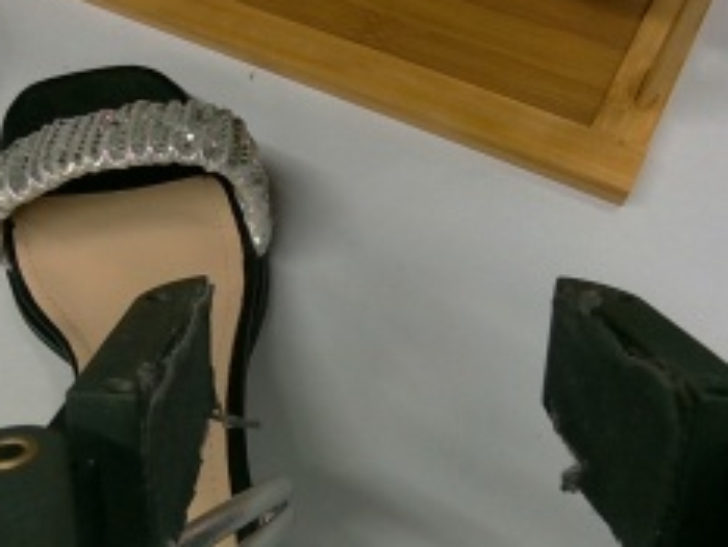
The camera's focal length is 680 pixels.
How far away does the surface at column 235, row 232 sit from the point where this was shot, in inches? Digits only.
8.7
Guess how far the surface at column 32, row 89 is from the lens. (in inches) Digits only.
9.7
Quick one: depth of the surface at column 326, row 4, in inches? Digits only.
11.1
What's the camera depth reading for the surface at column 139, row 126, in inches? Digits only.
7.9
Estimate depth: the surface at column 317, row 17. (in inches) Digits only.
11.0
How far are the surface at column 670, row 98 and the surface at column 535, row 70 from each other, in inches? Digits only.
2.0
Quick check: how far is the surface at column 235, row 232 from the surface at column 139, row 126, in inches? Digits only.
1.8
